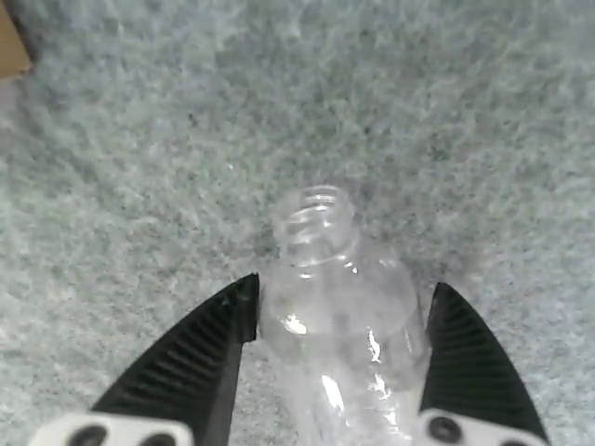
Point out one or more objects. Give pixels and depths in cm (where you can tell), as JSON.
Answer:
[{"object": "box", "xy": [8, 45], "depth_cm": 9.6}, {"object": "clear bottle", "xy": [321, 242]}]

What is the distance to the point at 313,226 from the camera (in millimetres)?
115

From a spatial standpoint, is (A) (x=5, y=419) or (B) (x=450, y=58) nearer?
(B) (x=450, y=58)

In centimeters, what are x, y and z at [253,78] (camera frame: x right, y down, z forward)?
(-1.3, -3.6, 10.5)

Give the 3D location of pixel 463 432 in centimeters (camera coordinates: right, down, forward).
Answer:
(2.8, 3.7, 7.4)

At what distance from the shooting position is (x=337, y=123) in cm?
10.9

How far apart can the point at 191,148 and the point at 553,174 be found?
0.10m

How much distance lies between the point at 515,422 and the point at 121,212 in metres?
0.11

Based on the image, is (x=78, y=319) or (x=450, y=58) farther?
(x=78, y=319)

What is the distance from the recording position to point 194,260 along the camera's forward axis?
0.13 meters

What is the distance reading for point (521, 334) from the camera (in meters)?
0.14

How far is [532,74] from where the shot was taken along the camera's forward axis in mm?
101

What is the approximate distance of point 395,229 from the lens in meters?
0.12

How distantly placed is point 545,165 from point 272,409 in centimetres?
12.3

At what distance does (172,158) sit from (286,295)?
2.02 inches

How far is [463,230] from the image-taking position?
0.12 meters

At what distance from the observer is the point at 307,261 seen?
12.0cm

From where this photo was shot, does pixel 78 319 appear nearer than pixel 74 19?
No
